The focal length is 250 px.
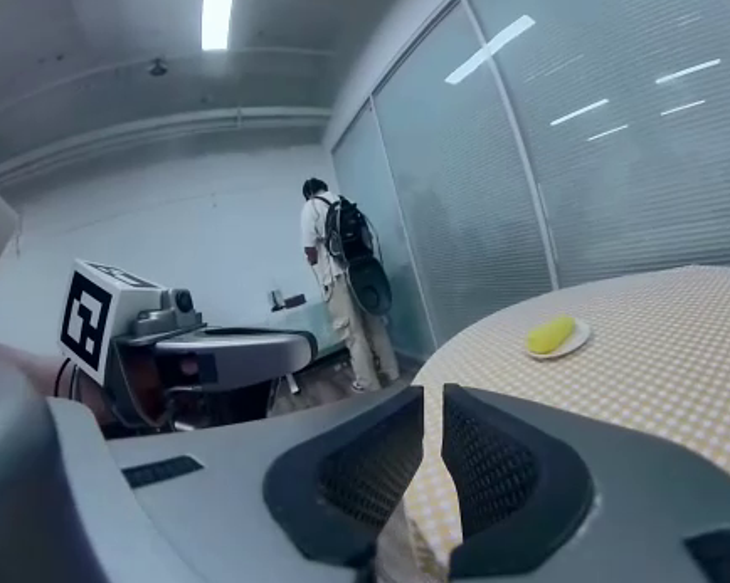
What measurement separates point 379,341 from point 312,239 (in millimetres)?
957

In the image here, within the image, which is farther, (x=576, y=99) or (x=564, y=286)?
(x=564, y=286)

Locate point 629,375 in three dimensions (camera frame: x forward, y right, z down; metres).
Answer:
(0.246, 0.383, 0.145)

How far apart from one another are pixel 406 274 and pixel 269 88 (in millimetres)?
2682

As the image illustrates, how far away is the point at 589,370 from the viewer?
31.1cm

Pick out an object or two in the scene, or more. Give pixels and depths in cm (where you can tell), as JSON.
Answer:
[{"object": "backpack", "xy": [347, 229]}, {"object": "plate", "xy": [581, 336], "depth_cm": 40.0}]

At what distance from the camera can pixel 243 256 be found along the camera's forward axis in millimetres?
2688

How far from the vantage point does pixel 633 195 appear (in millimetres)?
533

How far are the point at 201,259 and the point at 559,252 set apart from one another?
10.065 ft

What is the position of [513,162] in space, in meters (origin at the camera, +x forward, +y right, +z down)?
(0.933, 0.661, -0.596)

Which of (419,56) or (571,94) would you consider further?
(419,56)

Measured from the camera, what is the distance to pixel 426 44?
1.107m

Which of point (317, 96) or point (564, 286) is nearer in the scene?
point (564, 286)

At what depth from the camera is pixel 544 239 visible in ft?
3.038

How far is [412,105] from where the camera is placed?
4.565ft

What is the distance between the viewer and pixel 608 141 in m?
0.546

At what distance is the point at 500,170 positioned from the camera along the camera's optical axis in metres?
1.013

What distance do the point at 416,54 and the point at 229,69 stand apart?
2.137m
